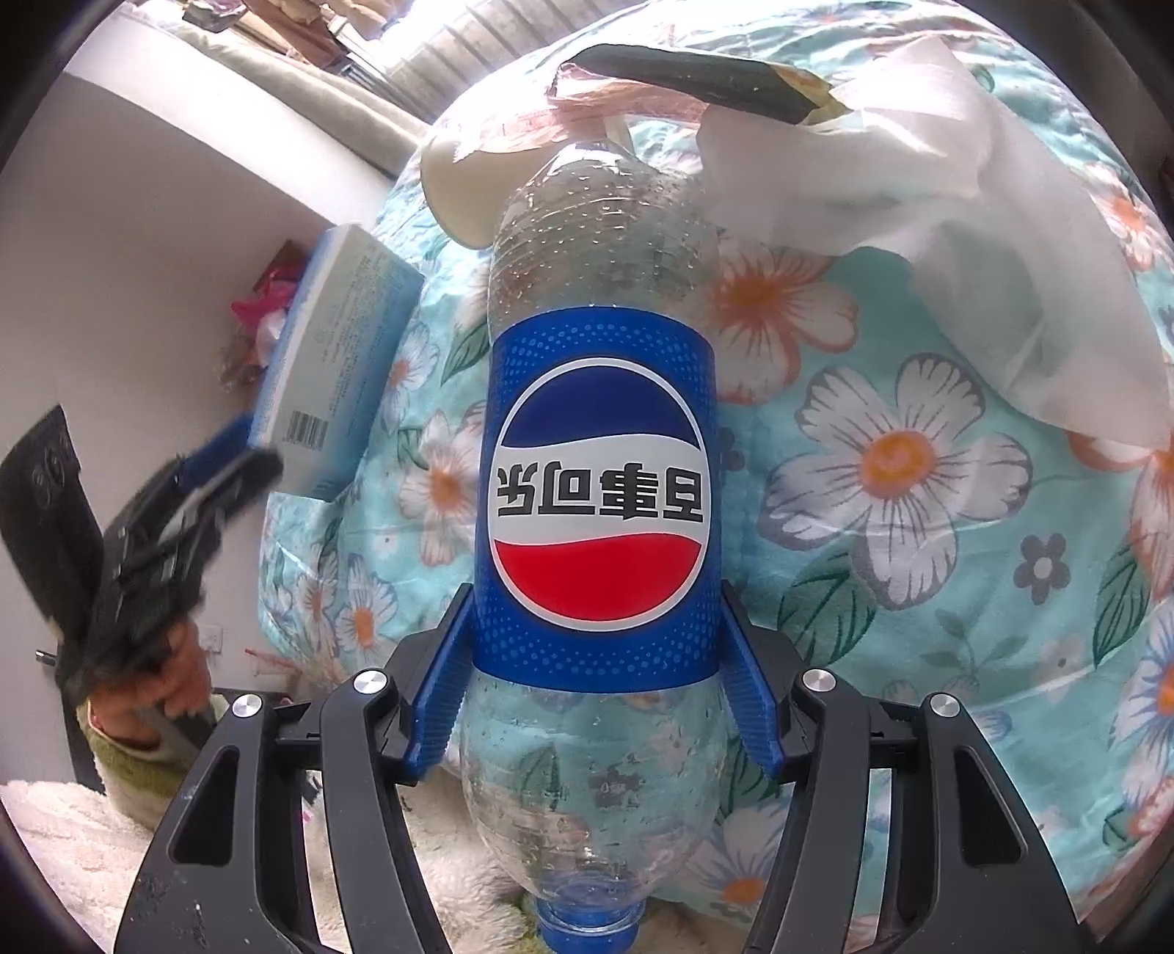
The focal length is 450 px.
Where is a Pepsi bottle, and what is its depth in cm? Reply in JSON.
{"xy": [605, 641], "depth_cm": 8.7}
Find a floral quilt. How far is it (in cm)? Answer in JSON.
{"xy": [927, 538], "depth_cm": 9.5}
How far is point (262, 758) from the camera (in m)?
0.049
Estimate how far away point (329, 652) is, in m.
0.215
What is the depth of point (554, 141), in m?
0.140
